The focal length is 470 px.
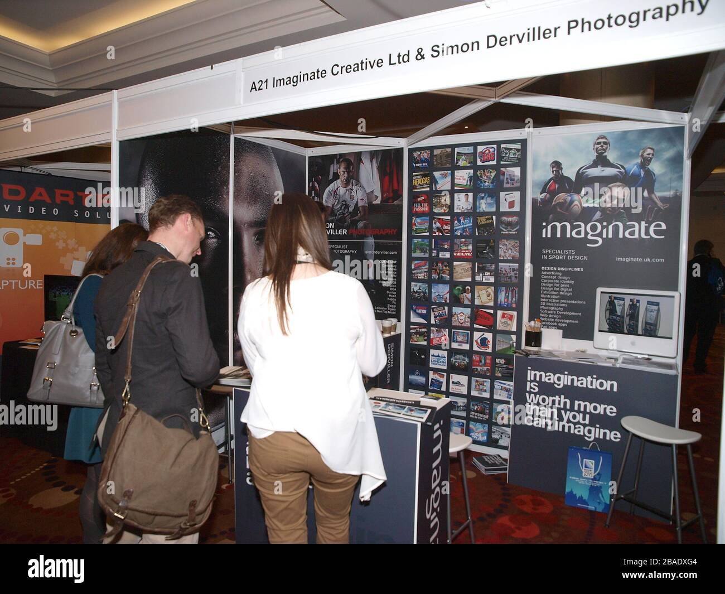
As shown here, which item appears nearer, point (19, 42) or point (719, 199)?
point (19, 42)

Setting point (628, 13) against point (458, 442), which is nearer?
point (628, 13)

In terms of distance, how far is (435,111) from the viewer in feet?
19.7

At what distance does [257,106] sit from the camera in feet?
7.18

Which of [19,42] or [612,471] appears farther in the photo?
[19,42]

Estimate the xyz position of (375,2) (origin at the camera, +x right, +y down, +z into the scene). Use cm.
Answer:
(10, -228, 361)

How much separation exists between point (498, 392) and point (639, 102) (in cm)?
296

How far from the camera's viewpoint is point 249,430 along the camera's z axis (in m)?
1.58

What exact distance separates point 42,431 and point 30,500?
963 millimetres

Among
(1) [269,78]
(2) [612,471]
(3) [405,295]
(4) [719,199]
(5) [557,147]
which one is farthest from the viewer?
(4) [719,199]

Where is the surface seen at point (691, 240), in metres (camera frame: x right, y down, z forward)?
(9.42, -1.63, 13.32)

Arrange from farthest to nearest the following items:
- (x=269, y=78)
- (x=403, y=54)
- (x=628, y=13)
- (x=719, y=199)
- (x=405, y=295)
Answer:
1. (x=719, y=199)
2. (x=405, y=295)
3. (x=269, y=78)
4. (x=403, y=54)
5. (x=628, y=13)

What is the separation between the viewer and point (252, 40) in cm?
427

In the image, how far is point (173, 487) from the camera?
59.6 inches

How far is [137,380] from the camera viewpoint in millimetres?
1583

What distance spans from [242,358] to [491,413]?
7.31 feet

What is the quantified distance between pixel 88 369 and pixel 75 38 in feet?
14.1

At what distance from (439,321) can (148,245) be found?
297cm

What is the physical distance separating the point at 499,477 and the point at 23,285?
504 cm

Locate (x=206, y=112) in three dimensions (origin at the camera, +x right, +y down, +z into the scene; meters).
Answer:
(-0.79, -0.93, 2.36)

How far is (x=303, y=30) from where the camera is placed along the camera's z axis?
4.07m

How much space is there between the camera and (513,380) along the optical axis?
3.61 metres

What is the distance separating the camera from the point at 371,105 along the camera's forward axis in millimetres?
5645
